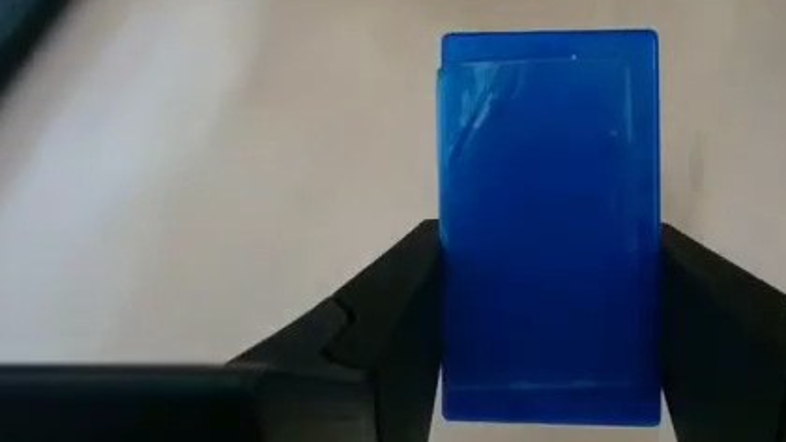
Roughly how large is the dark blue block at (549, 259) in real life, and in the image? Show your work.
Actual span: about 6.2 cm
Edge pixels: (547, 31), (552, 423)
Apparent span = sqrt((552 - 547)^2 + (423 - 31)^2) = 392 px
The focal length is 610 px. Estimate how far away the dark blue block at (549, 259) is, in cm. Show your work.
Depth = focal length * actual span / apparent span = 610 * 6.2 / 392 = 9.6 cm
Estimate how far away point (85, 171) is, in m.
0.241
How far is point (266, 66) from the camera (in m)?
0.258
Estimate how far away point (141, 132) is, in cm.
24.7
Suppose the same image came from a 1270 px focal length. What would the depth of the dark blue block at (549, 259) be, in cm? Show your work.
Depth = focal length * actual span / apparent span = 1270 * 6.2 / 392 = 20.1 cm
